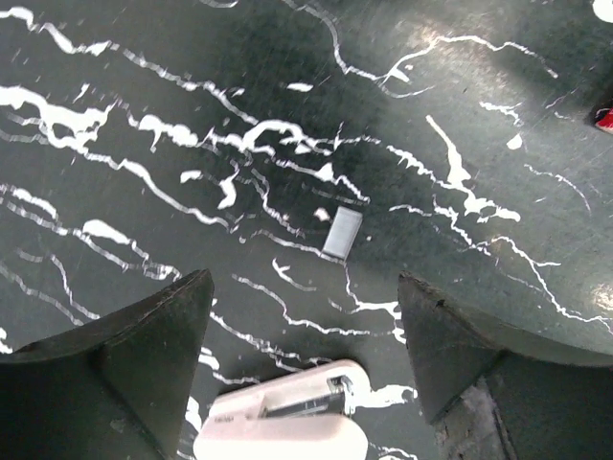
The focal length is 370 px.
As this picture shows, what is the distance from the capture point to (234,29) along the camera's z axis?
157 millimetres

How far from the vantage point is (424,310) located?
0.12m

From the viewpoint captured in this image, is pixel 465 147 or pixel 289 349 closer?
pixel 465 147

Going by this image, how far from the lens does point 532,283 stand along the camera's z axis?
18.3 cm

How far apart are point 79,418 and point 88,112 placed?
162 millimetres

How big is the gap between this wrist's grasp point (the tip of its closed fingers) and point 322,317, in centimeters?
6.6

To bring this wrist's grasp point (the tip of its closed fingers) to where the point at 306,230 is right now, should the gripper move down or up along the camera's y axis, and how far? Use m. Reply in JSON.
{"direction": "up", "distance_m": 0.021}

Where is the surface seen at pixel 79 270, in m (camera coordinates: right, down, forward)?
(-0.135, 0.022, 0.219)

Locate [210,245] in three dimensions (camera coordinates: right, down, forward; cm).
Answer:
(-5.2, 0.7, 20.0)

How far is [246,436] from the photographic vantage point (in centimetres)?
19.7

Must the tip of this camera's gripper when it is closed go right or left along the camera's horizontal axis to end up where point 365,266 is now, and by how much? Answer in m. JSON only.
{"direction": "right", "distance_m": 0.031}

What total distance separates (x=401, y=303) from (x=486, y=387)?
6.9cm

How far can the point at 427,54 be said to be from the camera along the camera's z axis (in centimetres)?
15.1

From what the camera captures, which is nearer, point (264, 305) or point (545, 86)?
point (545, 86)

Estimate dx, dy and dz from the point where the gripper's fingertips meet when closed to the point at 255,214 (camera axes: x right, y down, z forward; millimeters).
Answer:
(-25, -29, 40)

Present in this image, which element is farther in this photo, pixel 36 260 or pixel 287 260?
pixel 36 260

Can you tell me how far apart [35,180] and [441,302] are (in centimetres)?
21.2

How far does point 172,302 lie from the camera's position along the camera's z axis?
109 mm

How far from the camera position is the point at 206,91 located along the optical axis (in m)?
0.17

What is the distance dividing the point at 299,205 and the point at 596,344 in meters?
0.17

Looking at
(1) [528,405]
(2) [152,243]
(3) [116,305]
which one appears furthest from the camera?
(3) [116,305]

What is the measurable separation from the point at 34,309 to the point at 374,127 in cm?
23.7

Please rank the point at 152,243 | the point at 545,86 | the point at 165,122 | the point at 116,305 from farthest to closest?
the point at 116,305 > the point at 152,243 > the point at 165,122 > the point at 545,86

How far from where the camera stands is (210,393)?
24.4 cm

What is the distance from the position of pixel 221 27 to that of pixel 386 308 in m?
0.16

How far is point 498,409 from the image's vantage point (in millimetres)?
72

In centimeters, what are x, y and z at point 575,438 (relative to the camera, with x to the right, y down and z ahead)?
(4.1, 3.1, 5.6)
